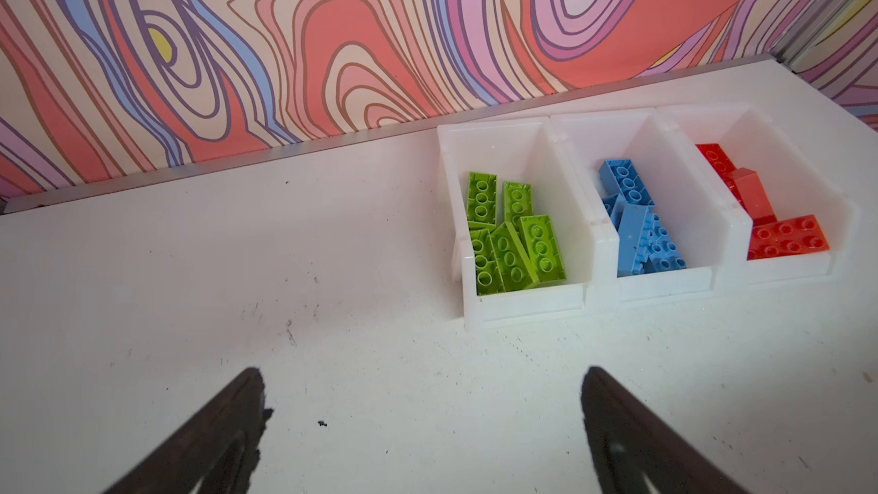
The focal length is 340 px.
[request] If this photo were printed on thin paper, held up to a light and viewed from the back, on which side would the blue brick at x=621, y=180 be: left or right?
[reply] left
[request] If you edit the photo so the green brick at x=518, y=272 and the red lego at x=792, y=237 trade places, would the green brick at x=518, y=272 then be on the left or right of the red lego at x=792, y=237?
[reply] right
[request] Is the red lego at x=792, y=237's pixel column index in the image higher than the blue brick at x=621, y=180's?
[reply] yes
